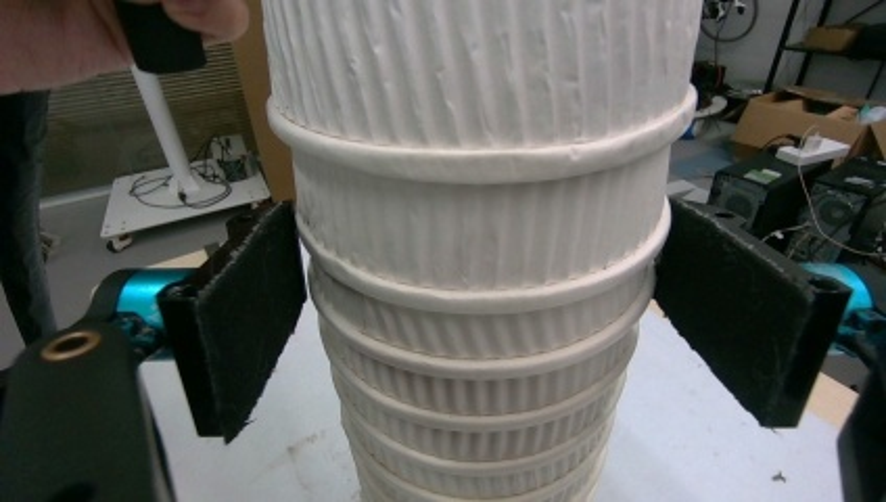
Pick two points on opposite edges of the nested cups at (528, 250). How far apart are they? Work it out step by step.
Real size ≈ 6.1 cm
Endpoints: (308, 250), (659, 250)
Size in pixels = 659 - 308 = 351 px
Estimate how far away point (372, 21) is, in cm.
5.4
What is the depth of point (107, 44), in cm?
15.1
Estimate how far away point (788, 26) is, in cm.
265.1
